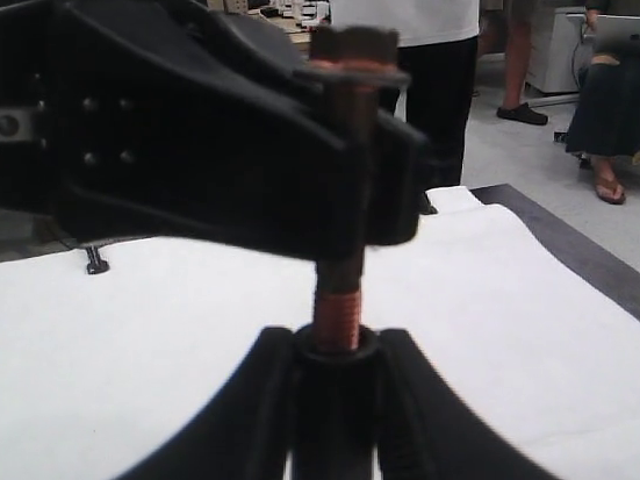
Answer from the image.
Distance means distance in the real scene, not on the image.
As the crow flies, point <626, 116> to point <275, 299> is 212.1 centimeters.
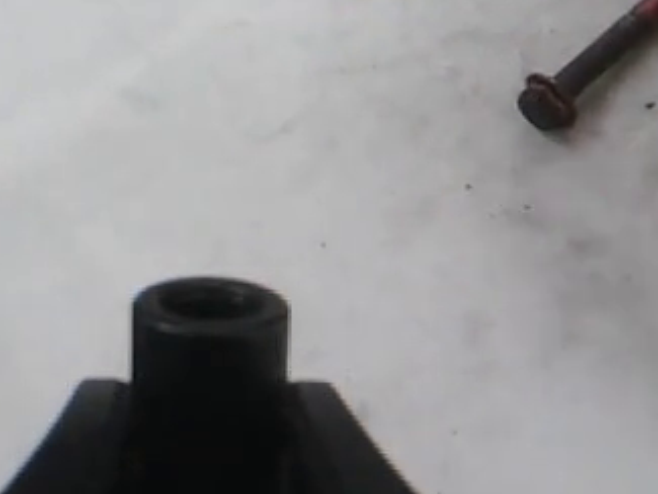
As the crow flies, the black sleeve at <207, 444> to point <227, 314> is 1.5 centimeters.
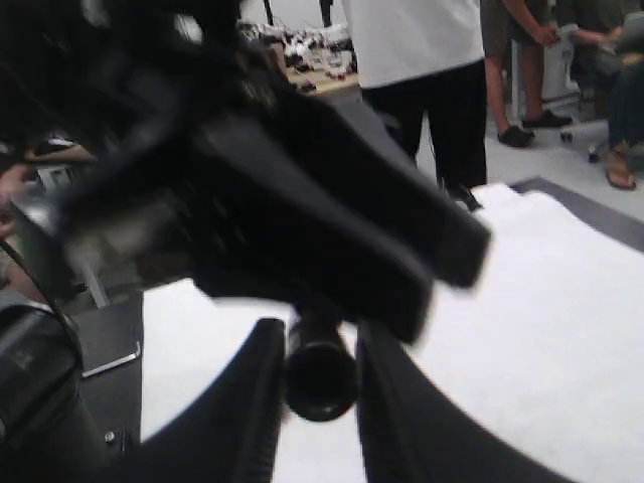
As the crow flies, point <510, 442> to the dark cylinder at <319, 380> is 36.2 centimeters.
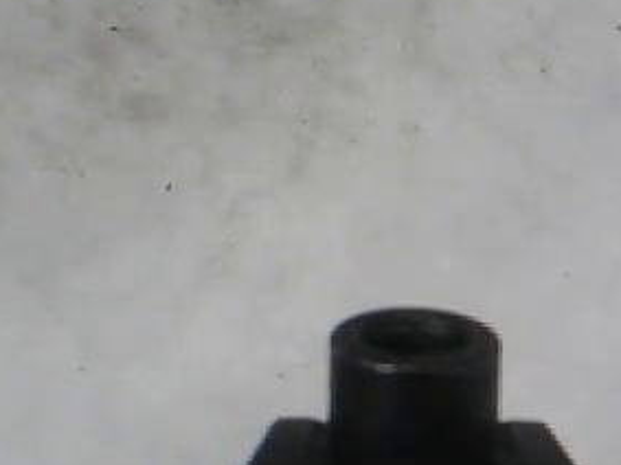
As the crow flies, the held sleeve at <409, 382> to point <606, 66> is 17.3 centimeters.
